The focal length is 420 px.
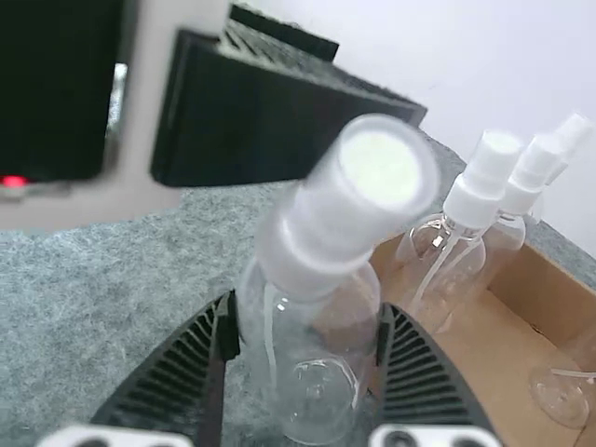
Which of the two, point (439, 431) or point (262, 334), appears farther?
point (262, 334)

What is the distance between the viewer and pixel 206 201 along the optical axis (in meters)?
0.32

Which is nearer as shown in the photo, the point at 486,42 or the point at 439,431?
the point at 439,431

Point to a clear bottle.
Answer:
(312, 373)

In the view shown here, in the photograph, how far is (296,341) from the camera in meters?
0.12

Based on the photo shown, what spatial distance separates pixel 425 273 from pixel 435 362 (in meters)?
0.13

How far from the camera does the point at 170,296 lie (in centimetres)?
25.2

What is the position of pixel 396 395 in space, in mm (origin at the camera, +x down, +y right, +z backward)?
(36, 19, -88)

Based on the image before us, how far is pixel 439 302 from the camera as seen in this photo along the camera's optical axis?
23.9 cm

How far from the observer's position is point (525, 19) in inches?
15.72

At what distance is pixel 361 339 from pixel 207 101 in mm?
81

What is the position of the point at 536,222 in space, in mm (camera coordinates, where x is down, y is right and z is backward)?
(-2, 231, -425)

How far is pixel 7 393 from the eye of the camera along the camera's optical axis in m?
0.19

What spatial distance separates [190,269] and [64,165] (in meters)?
0.21

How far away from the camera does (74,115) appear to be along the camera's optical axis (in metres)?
0.06

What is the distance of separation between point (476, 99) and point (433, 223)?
30.7 cm

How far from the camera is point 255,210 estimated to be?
0.33 meters

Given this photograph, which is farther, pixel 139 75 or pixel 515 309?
pixel 515 309
